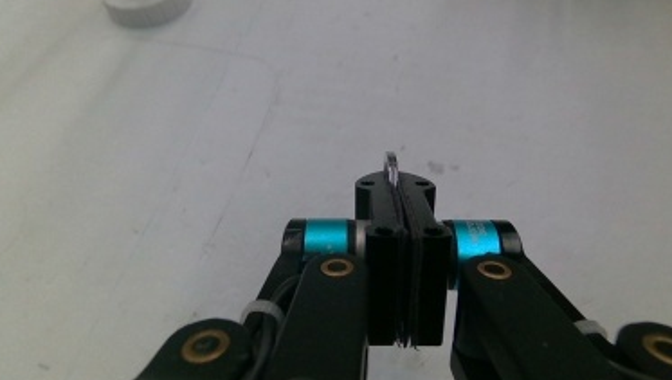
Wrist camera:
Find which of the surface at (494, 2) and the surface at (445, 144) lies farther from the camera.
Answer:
surface at (494, 2)
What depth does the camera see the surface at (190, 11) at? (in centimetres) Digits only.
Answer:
28.1
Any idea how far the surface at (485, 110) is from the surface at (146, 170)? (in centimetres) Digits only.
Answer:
19.3
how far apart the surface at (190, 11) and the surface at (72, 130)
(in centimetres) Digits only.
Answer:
11.6
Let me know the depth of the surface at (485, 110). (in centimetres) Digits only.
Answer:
22.3
